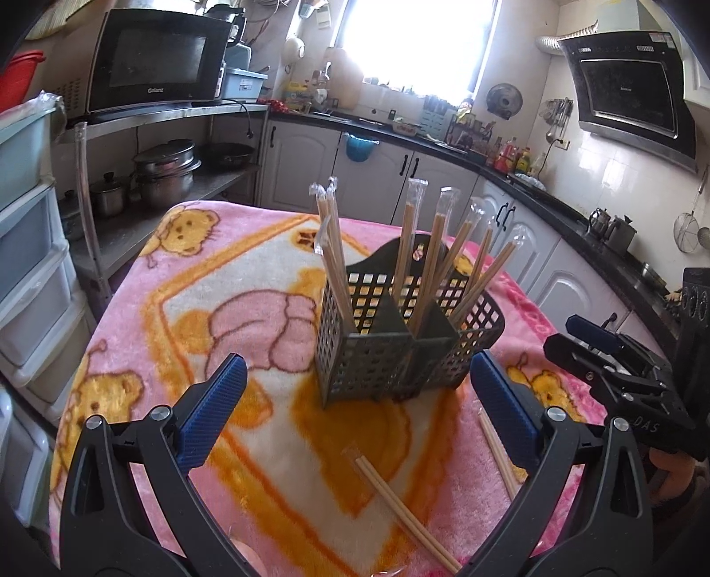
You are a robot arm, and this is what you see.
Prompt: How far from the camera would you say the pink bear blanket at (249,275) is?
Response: around 0.390 meters

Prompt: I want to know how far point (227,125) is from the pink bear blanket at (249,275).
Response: around 1.410 meters

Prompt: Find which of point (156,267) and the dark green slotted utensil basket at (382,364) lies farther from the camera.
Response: point (156,267)

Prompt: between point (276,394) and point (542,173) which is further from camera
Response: point (542,173)

